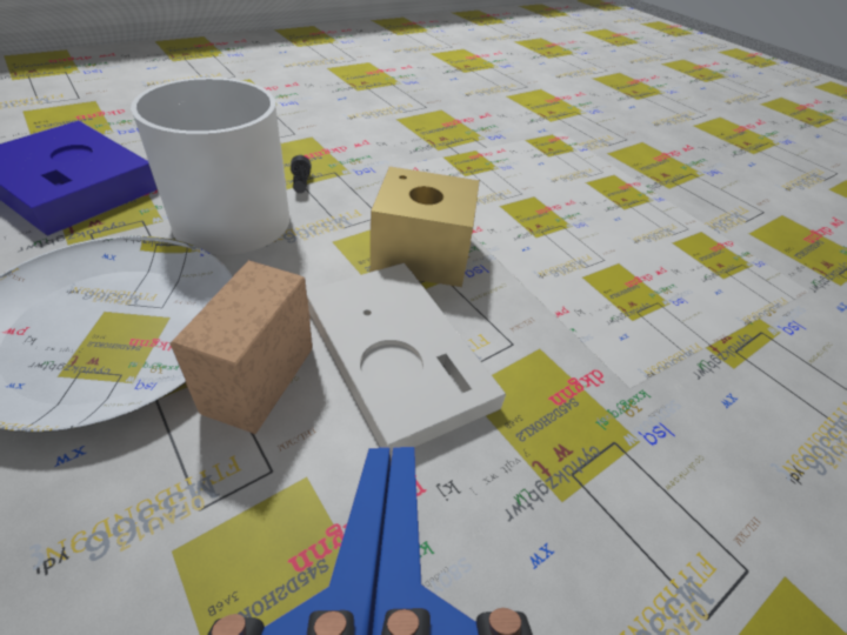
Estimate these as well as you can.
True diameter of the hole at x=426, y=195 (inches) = 1.0
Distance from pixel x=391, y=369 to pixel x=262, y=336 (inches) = 3.2
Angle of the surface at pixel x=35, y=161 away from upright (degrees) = 90
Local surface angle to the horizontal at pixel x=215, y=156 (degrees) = 90
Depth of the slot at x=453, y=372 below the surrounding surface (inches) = 0.5
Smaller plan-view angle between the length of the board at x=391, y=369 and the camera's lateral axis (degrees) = 61
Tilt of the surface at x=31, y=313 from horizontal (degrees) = 2
